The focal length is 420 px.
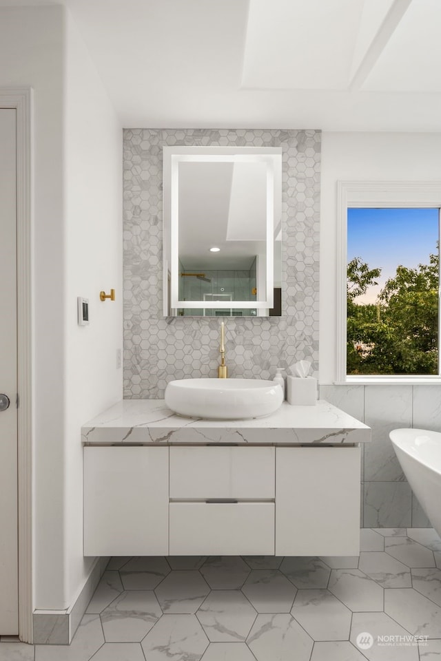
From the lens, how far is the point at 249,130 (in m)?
2.44

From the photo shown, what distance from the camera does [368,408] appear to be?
2502 millimetres

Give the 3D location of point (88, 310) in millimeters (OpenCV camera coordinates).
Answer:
(-573, -85, 1809)

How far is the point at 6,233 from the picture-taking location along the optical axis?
1.56 metres

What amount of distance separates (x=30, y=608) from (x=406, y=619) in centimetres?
151

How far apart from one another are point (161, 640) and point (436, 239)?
266cm

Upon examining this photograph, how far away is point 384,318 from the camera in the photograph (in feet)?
9.02

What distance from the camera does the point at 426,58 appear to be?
6.36 ft

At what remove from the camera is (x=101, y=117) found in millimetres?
2016

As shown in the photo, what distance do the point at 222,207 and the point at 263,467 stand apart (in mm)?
1458

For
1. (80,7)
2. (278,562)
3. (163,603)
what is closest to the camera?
(80,7)

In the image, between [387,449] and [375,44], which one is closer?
[375,44]

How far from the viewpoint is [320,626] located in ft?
5.56

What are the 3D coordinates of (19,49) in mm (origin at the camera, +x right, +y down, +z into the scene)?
(-745, -1044, 1546)

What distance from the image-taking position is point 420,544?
2346 millimetres

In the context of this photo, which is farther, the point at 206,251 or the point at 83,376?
the point at 206,251

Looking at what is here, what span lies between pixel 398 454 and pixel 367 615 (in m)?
0.74

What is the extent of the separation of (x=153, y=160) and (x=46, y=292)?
4.09 ft

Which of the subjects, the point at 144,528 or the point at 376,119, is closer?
the point at 144,528

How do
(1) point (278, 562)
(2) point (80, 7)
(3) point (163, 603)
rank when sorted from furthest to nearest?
(1) point (278, 562) > (3) point (163, 603) > (2) point (80, 7)

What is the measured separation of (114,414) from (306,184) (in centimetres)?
169

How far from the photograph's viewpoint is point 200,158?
241cm

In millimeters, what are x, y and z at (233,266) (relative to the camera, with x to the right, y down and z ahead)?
(75, -377, 2438)
